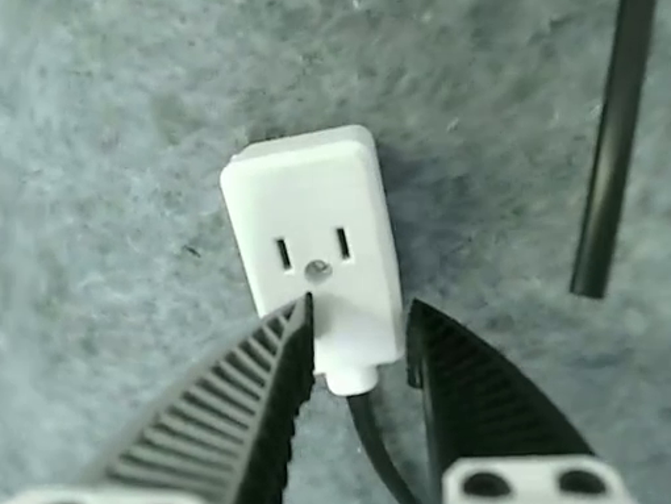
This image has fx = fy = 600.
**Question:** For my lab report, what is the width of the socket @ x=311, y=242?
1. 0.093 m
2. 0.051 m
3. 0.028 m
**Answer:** 3

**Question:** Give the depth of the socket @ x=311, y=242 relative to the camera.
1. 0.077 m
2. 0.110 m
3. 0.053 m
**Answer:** 2

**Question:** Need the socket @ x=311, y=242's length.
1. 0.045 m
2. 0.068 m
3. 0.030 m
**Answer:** 1

